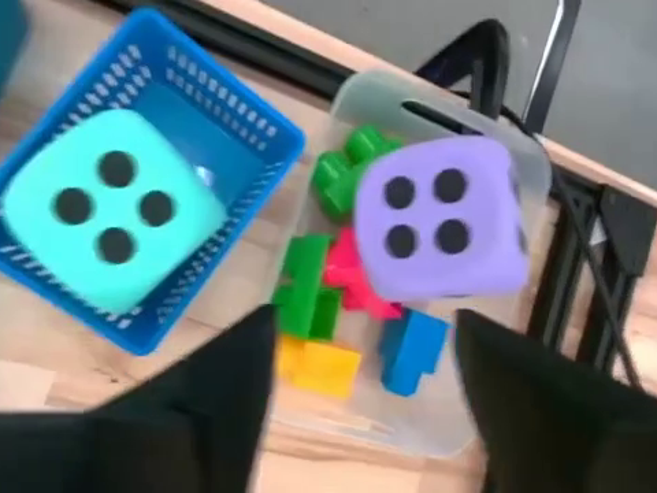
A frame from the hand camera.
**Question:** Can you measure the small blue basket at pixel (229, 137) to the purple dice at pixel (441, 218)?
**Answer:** 154 millimetres

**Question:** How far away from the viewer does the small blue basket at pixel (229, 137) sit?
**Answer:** 296 millimetres

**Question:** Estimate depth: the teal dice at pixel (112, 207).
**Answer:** 204 millimetres

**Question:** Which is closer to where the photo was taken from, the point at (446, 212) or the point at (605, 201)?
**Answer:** the point at (446, 212)

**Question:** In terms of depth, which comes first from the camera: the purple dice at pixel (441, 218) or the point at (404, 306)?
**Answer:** the purple dice at pixel (441, 218)

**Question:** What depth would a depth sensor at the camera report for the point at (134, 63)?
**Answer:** 252 millimetres

